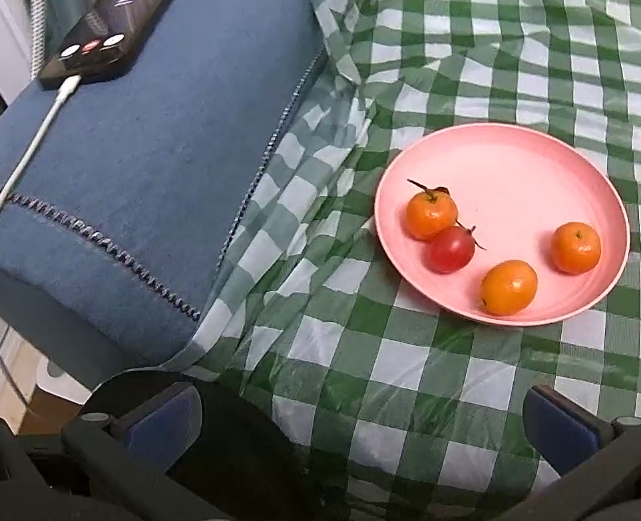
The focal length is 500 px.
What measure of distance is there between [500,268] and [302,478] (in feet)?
0.620

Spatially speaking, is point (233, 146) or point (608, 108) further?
point (608, 108)

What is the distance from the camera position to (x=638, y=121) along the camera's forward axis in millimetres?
418

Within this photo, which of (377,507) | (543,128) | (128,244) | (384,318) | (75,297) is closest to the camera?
(75,297)

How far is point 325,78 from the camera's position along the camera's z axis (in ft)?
1.567

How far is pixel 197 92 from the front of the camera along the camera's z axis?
317 mm

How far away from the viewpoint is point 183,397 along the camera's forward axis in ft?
0.414

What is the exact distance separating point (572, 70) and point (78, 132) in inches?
19.40

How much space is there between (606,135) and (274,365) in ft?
1.231

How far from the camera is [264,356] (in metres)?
0.322

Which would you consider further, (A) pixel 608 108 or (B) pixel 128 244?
(A) pixel 608 108

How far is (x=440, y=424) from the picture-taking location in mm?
293

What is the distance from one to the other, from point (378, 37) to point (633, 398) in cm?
46.3

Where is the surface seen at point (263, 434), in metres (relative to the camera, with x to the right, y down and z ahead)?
(-0.037, 0.110, 0.300)

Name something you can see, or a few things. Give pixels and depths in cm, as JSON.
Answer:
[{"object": "pink plate", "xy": [518, 156], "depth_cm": 39.7}]

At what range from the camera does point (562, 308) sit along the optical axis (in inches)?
12.19

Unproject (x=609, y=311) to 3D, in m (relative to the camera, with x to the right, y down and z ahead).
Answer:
(0.208, 0.037, 0.313)

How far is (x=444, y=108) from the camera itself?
1.512 ft
